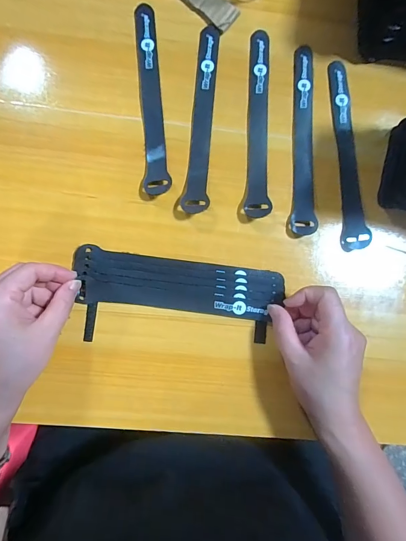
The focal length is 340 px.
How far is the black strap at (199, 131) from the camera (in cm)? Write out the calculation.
Edge pixels: (205, 27), (193, 214)
Actual size ≈ 19.3 cm
Size in the image = sqrt((205 - 193)^2 + (214 - 27)^2) = 187 px
Distance = focal length * actual size / size in the image = 340 * 19.3 / 187 = 35.1 cm
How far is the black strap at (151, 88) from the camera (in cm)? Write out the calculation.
Edge pixels: (149, 6), (156, 196)
Actual size ≈ 19.7 cm
Size in the image = sqrt((156 - 149)^2 + (196 - 6)^2) = 190 px
Distance = focal length * actual size / size in the image = 340 * 19.7 / 190 = 35.3 cm
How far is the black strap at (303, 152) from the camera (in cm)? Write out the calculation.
Edge pixels: (302, 46), (302, 237)
Actual size ≈ 20.3 cm
Size in the image = 237 - 46 = 191 px
Distance = focal length * actual size / size in the image = 340 * 20.3 / 191 = 36.1 cm
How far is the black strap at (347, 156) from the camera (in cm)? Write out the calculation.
Edge pixels: (342, 63), (356, 250)
Actual size ≈ 19.6 cm
Size in the image = sqrt((356 - 342)^2 + (250 - 63)^2) = 188 px
Distance = focal length * actual size / size in the image = 340 * 19.6 / 188 = 35.4 cm
